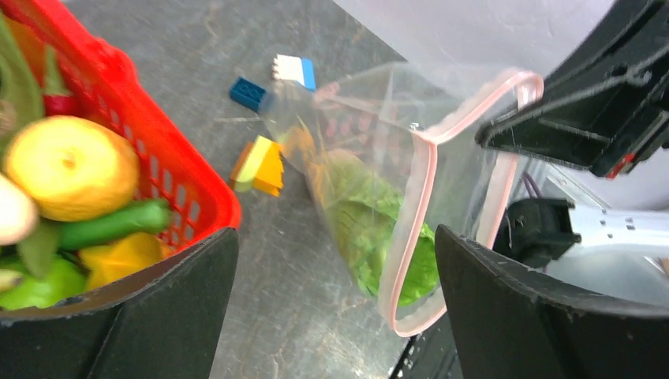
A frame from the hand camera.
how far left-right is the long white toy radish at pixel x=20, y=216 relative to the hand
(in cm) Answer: left: 17.9
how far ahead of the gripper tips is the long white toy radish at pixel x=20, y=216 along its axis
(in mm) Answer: 31
